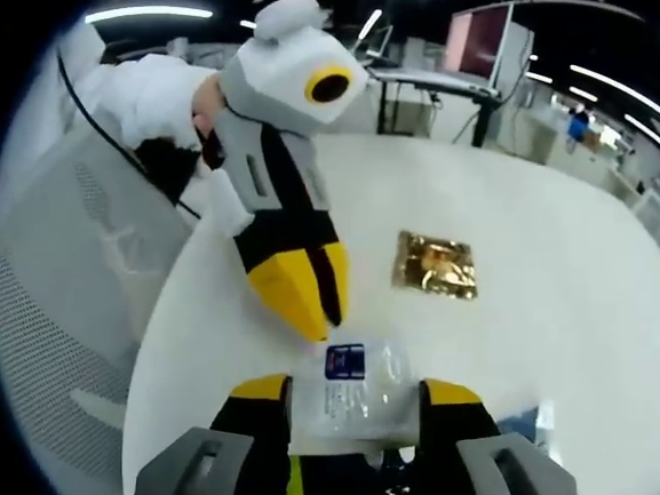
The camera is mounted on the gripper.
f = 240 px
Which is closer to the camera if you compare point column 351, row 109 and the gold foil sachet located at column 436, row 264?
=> The gold foil sachet located at column 436, row 264 is closest.
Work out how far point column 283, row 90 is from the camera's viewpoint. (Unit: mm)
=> 106 millimeters.
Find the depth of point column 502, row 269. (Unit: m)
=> 0.168 meters.
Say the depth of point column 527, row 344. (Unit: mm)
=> I'd say 116 millimeters.
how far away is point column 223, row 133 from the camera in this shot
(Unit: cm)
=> Approximately 10.1 centimeters.
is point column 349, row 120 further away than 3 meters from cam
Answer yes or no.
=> No.
